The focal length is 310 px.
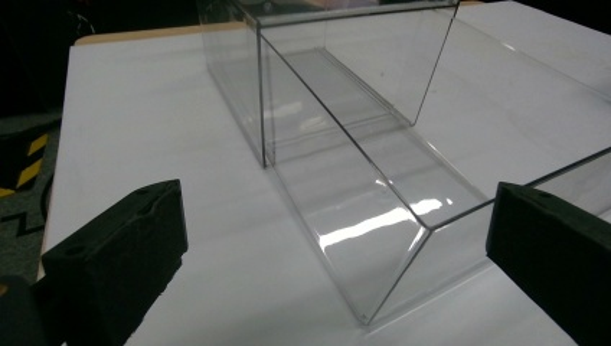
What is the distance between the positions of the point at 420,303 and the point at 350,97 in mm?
198

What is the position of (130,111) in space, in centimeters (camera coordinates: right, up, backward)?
(-16.9, 5.9, -29.9)

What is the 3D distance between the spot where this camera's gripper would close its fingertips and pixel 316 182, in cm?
13.4

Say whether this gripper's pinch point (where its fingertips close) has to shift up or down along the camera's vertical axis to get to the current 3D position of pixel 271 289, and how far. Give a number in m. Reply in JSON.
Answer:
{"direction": "down", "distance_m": 0.061}

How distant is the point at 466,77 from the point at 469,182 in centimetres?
19.2

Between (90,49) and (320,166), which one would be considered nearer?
(320,166)

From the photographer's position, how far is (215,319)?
6.71 inches

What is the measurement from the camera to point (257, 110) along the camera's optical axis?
9.27 inches

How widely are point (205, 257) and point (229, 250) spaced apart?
15 millimetres

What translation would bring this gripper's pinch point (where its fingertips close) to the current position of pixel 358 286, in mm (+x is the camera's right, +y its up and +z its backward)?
(22, -61, -75)

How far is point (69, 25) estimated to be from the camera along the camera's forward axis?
115.8 centimetres

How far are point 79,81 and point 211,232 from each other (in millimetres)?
257

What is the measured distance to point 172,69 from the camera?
36.0cm

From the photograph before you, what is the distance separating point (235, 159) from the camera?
0.260 meters

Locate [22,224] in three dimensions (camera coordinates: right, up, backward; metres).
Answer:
(-0.819, -0.147, -0.897)

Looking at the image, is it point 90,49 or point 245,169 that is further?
point 90,49

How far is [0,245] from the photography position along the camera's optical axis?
0.845 m

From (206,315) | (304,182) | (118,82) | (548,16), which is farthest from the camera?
(548,16)

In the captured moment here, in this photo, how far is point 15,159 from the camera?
1072mm

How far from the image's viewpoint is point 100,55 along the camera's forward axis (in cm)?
37.6

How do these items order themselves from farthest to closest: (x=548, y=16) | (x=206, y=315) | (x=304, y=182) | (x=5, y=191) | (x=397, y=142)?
(x=5, y=191)
(x=548, y=16)
(x=397, y=142)
(x=304, y=182)
(x=206, y=315)

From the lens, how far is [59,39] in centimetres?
116.4

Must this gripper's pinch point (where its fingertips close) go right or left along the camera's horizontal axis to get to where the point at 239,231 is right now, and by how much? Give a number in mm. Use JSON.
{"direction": "left", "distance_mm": 54}

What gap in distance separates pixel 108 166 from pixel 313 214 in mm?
167

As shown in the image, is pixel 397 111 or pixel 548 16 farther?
pixel 548 16

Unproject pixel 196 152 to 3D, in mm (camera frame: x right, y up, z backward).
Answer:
(-92, 18, -264)

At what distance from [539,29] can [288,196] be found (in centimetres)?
57.8
